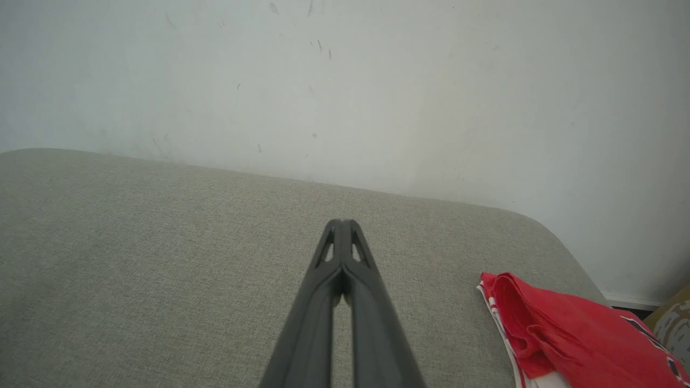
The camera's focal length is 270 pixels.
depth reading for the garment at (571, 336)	0.198 meters
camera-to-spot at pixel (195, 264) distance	0.276 meters
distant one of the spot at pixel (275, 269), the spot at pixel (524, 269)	The spot at pixel (524, 269)
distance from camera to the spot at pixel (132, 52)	0.509 meters
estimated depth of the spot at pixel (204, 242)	0.304 meters
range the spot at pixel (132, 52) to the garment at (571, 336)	0.778 meters
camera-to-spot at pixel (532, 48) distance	0.407 meters
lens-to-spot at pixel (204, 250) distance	0.293 meters
